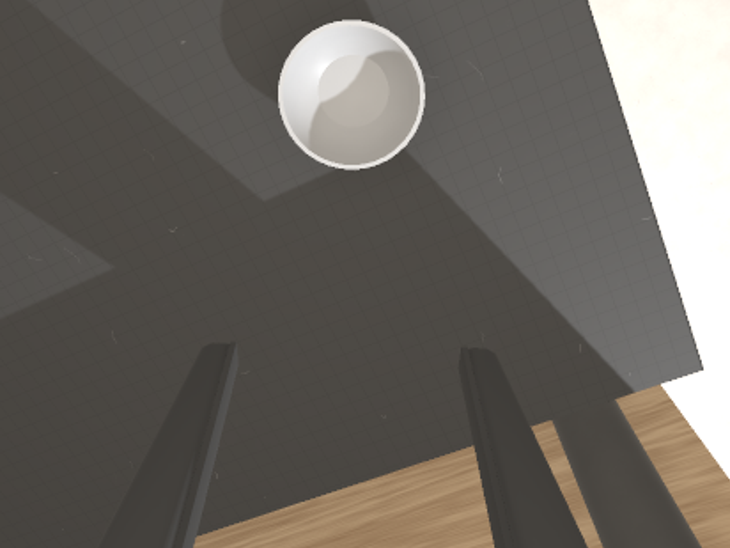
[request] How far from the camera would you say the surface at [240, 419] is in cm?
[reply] 53.2 cm
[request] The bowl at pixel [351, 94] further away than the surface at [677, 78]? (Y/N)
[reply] N
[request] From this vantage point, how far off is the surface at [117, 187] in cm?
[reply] 44.5 cm
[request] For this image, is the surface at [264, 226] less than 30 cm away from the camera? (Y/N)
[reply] N
